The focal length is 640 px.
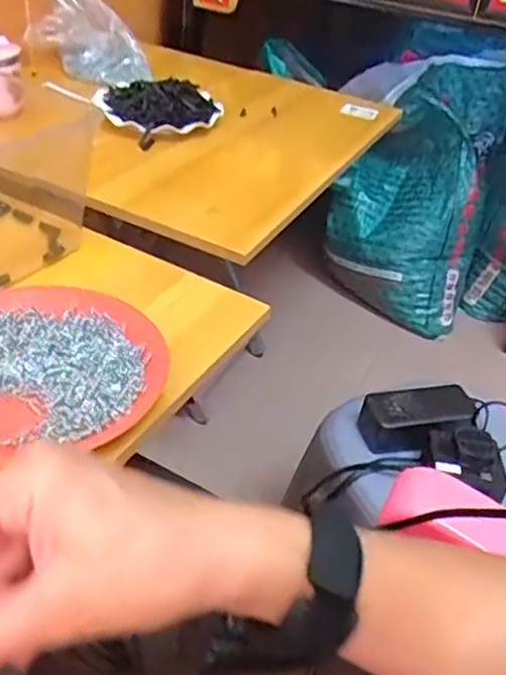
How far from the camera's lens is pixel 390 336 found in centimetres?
160.5

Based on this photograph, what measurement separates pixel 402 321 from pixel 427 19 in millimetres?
631

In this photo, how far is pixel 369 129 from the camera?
1.16 metres

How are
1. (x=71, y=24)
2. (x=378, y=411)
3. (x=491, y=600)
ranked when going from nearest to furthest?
(x=491, y=600) → (x=378, y=411) → (x=71, y=24)

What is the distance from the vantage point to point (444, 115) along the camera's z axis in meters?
1.36

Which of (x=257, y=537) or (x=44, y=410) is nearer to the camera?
(x=257, y=537)

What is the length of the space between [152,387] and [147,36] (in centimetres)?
117.1

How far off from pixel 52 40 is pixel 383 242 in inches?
30.45

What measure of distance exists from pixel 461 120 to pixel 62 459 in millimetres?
1335

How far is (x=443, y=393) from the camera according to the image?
0.77m

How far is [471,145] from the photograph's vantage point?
1.38 m

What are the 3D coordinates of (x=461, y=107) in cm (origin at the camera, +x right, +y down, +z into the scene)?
(44.4, -48.8, 134.8)

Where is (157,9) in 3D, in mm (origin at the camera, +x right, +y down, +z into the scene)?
(-205, -702, 1339)

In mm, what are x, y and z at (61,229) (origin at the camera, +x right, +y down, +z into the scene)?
(-201, -114, 664)

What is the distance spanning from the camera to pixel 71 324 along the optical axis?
0.53 metres

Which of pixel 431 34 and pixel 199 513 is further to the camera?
pixel 431 34

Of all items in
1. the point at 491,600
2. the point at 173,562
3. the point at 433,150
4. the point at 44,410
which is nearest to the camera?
the point at 173,562

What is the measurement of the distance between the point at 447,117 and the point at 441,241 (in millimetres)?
266

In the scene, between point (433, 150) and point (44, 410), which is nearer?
point (44, 410)

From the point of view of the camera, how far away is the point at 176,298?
0.66 m

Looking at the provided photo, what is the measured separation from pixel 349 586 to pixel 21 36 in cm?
105.9

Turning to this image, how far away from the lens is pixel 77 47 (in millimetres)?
1039

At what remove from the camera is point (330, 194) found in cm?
140.9
